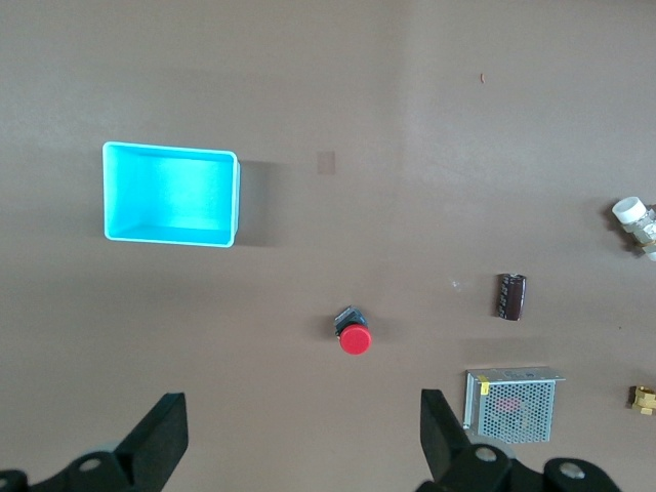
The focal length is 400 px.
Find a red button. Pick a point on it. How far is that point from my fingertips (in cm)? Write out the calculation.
Where the fingertips would meet: at (306, 400), depth ≈ 16.4 cm
Red button: at (356, 337), depth ≈ 48.8 cm
Ahead = object depth − fingertip depth = 48.8 − 16.4 = 32.4 cm
Right of the fingertips ≈ 4.1 cm
Down from the fingertips ≈ 4.5 cm
Straight-line distance = √(ahead² + right² + down²) = √(32.4² + 4.1² + 4.5²) = 33.0 cm
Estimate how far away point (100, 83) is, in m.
0.484
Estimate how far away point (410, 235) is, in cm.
54.5
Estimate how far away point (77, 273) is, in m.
0.522
